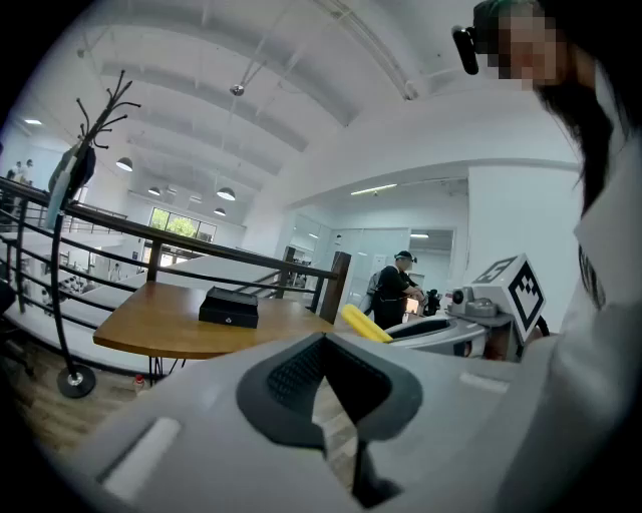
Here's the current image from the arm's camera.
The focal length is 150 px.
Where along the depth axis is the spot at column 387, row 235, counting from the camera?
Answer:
About 3.366 m.
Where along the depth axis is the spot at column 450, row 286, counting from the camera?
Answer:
About 2.231 m.
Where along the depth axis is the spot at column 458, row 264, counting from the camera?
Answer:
About 2.190 m.
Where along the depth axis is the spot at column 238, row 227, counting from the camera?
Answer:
About 5.885 m.
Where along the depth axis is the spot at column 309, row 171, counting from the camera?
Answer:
About 2.742 m.
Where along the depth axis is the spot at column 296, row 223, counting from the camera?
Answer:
About 4.256 m.
